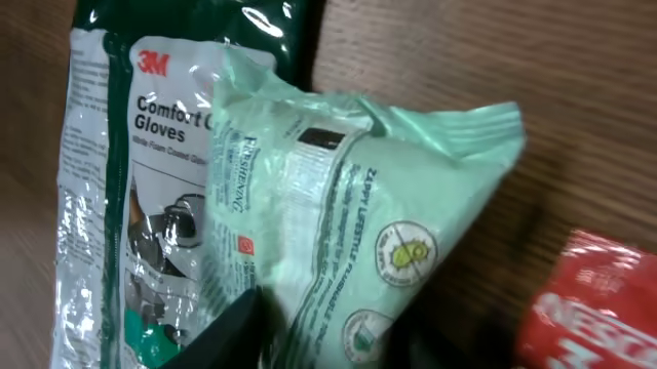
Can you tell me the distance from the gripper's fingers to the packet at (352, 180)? 4.4 cm
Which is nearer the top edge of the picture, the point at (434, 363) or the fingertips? the fingertips
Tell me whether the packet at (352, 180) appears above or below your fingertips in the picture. above
